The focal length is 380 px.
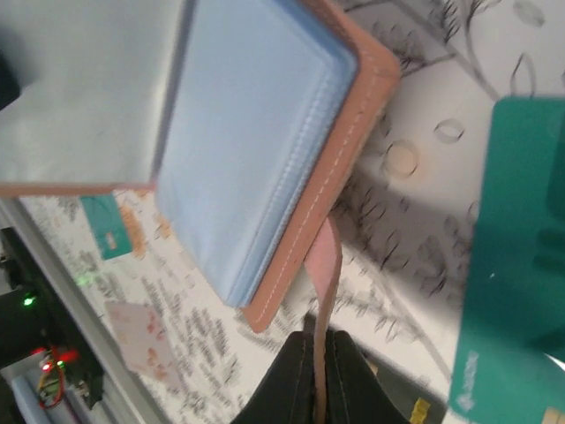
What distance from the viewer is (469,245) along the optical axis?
0.087m

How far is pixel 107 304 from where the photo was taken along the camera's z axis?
0.283 m

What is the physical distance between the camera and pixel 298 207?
0.102 m

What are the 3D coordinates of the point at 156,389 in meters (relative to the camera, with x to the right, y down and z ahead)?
(-0.085, 0.121, 0.265)

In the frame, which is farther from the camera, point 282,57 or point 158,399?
point 158,399

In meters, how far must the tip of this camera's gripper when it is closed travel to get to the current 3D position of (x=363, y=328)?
0.028

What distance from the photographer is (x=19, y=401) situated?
2.011ft

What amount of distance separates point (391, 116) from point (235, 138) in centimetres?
4.3

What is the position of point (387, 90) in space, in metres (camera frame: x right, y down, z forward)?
(0.022, -0.025, 0.076)

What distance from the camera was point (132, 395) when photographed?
29.9 cm

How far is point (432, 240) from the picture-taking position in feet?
0.305

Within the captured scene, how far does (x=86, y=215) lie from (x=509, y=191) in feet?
0.845

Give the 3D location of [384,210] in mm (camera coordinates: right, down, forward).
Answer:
(28, 0, 101)

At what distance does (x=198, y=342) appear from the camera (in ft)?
0.657

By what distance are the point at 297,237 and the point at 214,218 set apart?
0.035m

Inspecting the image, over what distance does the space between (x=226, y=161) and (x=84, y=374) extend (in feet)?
1.016

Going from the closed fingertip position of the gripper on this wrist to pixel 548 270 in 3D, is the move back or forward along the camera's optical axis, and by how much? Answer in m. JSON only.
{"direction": "back", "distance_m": 0.019}

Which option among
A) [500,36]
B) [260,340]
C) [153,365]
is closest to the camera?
[500,36]

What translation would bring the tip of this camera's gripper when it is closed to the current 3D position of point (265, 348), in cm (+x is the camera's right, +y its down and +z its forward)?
(-1.8, 2.2, 6.4)

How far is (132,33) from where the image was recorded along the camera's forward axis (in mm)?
114

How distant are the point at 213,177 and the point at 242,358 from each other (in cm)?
9.3

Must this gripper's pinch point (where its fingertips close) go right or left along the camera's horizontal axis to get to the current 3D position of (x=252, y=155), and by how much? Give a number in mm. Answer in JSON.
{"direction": "left", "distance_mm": 19}

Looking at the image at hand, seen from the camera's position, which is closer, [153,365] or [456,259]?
[456,259]

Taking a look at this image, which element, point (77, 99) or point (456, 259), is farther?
point (77, 99)

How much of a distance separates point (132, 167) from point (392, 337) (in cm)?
11.2

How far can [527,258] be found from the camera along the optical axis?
0.078 m

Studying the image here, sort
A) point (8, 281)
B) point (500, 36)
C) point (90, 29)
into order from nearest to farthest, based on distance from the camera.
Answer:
1. point (500, 36)
2. point (90, 29)
3. point (8, 281)
